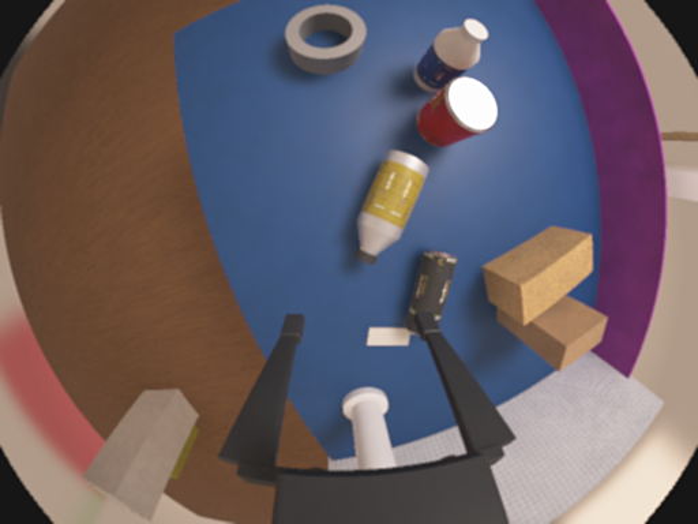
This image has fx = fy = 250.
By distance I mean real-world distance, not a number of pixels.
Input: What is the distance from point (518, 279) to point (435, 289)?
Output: 13 cm
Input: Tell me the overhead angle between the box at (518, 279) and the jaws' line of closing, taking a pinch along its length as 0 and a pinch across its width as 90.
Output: 24°
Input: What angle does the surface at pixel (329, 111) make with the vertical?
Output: 90°
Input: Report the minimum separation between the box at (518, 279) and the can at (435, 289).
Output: 8 cm
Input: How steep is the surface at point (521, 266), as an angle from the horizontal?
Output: 90°
